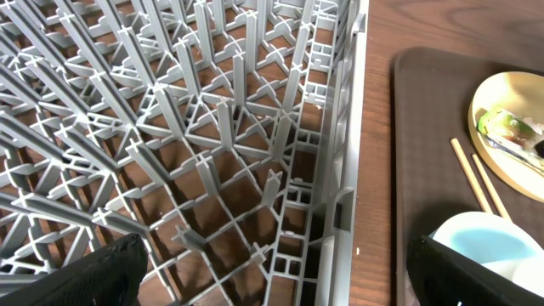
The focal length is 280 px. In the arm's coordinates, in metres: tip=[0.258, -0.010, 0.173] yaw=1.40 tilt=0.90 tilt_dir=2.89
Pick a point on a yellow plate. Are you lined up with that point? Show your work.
Yellow plate: pixel (512, 89)
Where the gripper would land if lowered vertically: (251, 271)
Error right in the image ≈ 0.336 m
Error up in the image ≈ 0.224 m
Image right, in the arm's axes = (cos(yaw), sin(yaw)) = (cos(1.40), sin(1.40)) = (0.170, 0.985)
Image up, in the arm's axes = (-sin(yaw), cos(yaw)) = (-0.985, 0.170)
Move = error right × image right + error up × image up = 0.336 × (0.170, 0.985) + 0.224 × (-0.985, 0.170) = (-0.164, 0.369) m
Target = tip + move = (0.258, -0.010) + (-0.164, 0.369) = (0.094, 0.359) m
Distance to move = √((-0.164)² + 0.369²) = 0.404 m
Lined up (within 0.02 m)? 0.404 ≥ 0.02, so no
